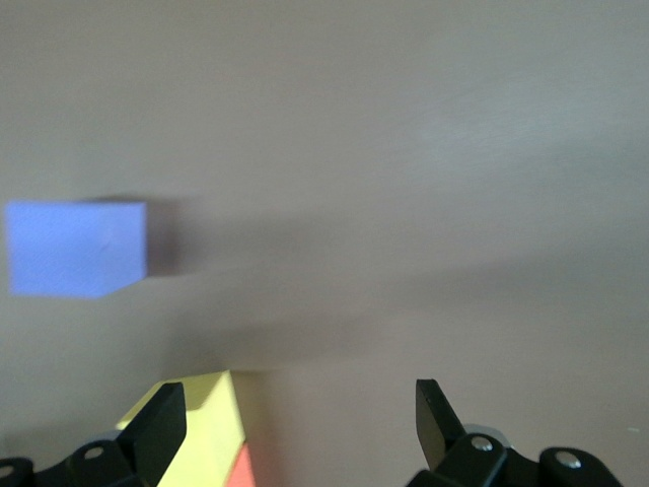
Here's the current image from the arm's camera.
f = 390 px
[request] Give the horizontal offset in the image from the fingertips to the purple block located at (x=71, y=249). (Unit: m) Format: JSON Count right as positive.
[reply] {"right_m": -0.151}
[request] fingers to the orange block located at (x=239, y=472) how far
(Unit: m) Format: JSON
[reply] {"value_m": 0.198}
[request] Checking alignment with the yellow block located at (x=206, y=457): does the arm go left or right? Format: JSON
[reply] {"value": "left"}
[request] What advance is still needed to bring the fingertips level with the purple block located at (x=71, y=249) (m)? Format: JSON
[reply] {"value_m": 0.092}
